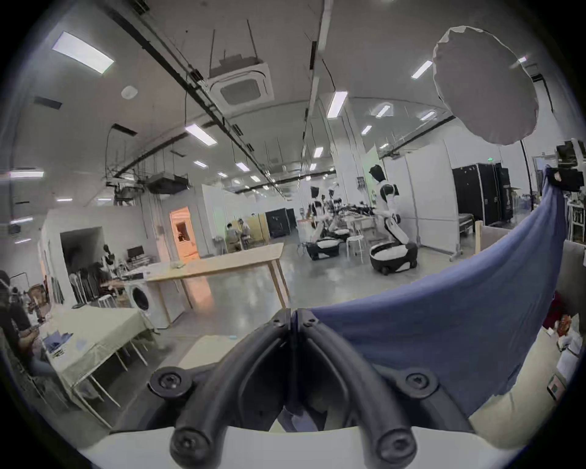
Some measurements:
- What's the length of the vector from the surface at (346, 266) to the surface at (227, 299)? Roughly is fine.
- ~7 feet
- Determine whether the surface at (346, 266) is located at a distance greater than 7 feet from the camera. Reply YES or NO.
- YES
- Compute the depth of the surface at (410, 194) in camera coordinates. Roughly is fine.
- ~9 feet
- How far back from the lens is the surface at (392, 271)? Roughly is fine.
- ~7 feet
